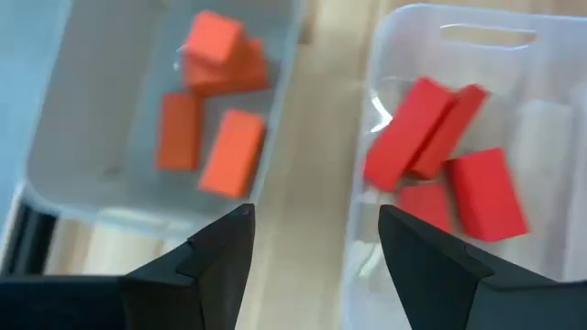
Input: In a Ken Burns effect going from the deep red block located at (488,204) to the orange block located at (231,166), does the view drift right or left?
A. left B. right
Output: A
Input: Which way should a wrist camera swing, left or right, to re-center its view from the orange block located at (231,166) to the deep red block located at (488,204)?
A. left B. right
Output: B
